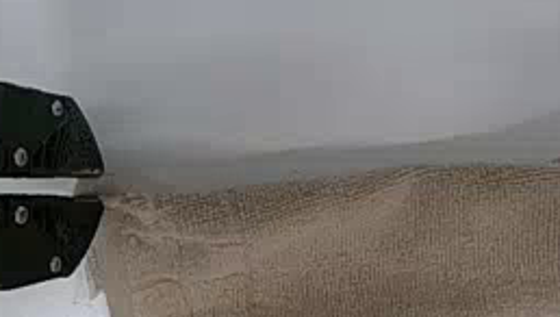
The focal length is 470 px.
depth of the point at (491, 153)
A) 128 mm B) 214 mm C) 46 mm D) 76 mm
B) 214 mm
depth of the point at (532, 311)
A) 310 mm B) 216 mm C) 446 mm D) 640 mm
B) 216 mm
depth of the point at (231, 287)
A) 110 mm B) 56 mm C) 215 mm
C) 215 mm
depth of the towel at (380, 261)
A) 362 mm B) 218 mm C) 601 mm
B) 218 mm
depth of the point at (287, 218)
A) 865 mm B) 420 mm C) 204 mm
C) 204 mm
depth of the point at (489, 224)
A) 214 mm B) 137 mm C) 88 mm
A) 214 mm
